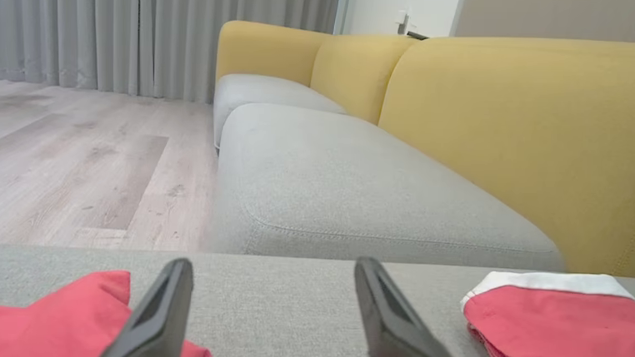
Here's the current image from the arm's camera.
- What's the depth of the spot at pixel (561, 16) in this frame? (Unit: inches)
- The camera's distance to the spot at pixel (561, 16) comes out to 52.4 inches.
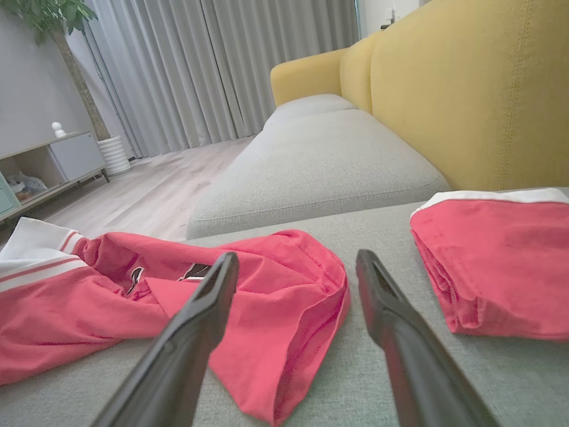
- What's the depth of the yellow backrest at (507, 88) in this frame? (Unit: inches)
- The camera's distance to the yellow backrest at (507, 88) comes out to 17.8 inches.
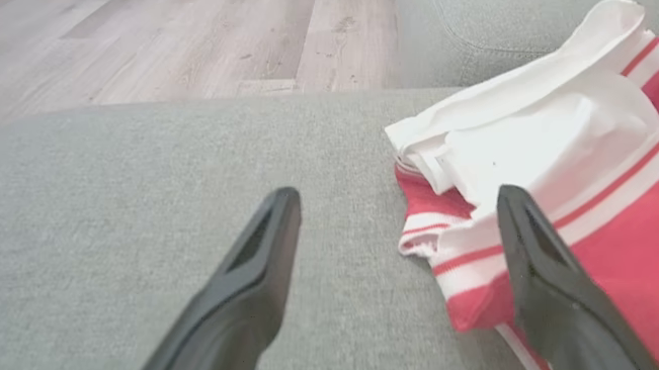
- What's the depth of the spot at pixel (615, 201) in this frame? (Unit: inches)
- The camera's distance to the spot at pixel (615, 201) comes out to 8.1 inches.
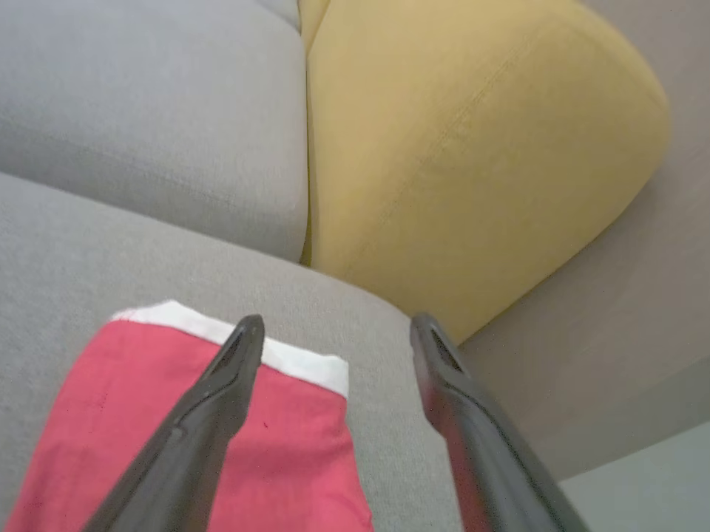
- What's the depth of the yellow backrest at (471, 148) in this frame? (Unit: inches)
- The camera's distance to the yellow backrest at (471, 148) comes out to 15.8 inches.
